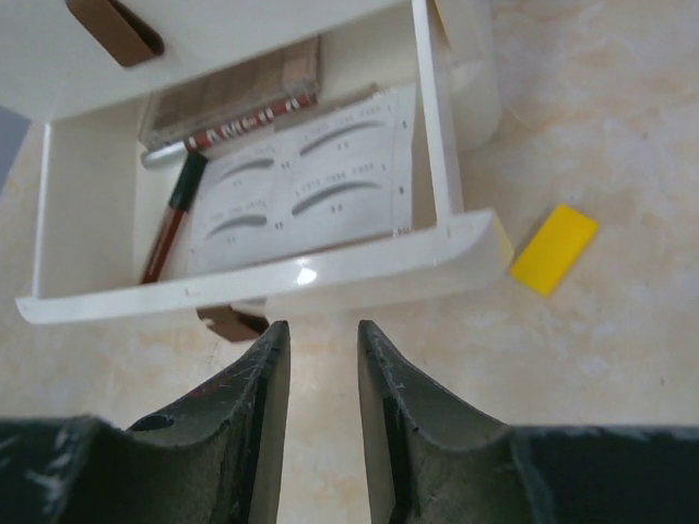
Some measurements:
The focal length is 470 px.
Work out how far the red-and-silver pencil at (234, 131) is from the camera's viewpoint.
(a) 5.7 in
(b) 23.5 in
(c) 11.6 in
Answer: c
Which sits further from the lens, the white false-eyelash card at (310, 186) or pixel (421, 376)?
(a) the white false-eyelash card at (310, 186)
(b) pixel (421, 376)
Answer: a
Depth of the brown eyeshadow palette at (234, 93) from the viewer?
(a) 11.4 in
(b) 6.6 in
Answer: a
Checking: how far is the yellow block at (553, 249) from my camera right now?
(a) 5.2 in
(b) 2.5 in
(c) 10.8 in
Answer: c
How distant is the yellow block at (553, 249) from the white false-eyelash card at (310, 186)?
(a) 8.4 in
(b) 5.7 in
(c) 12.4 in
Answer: b
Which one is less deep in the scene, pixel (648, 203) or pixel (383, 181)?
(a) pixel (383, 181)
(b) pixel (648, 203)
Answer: a
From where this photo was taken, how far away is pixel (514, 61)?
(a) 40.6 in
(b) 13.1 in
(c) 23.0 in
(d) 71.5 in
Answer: b
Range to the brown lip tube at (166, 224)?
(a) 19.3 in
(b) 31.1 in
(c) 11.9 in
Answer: c
